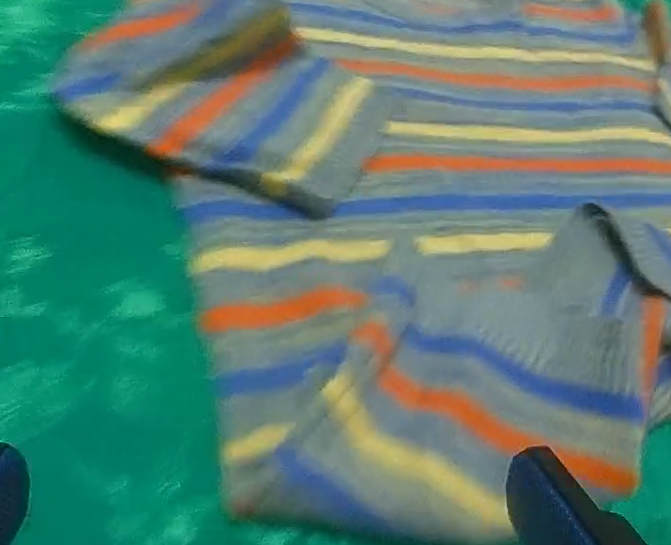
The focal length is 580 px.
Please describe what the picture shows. A grey knit garment with blue, yellow and orange stripes lies partly folded on a green surface, with dark gripper tips visible at the lower edges.
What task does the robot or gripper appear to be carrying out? Folding or handling a garment
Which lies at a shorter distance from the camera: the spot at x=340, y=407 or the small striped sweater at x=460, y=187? The spot at x=340, y=407.
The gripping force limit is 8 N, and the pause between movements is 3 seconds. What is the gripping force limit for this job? 8 N
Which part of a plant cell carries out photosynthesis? The chloroplast
